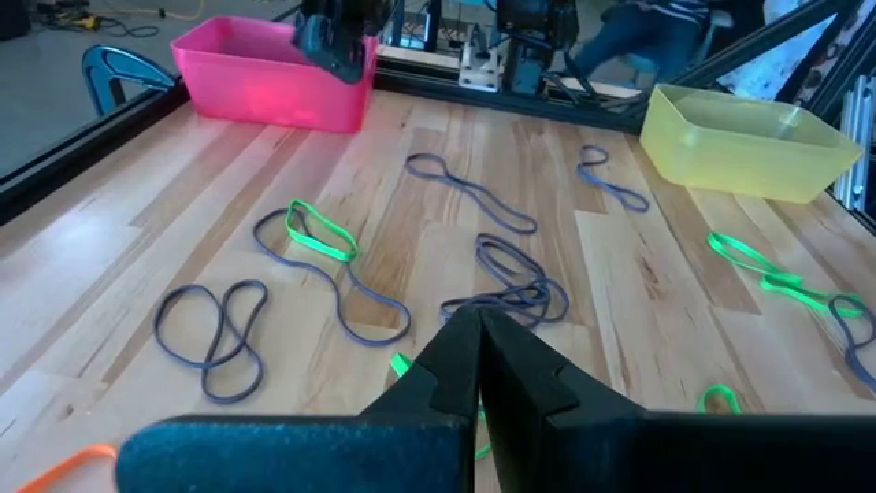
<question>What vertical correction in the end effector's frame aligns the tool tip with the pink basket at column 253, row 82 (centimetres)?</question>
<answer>You'd move 6 centimetres up.</answer>
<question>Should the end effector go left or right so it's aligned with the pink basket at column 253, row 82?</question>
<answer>Pretty sure it's left.</answer>
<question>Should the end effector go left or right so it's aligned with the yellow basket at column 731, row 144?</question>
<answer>Pretty sure it's right.</answer>
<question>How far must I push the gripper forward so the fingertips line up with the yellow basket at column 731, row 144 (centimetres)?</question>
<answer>About 35 centimetres along the axis.</answer>
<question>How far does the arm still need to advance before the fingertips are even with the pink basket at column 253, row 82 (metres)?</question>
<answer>0.35 metres.</answer>
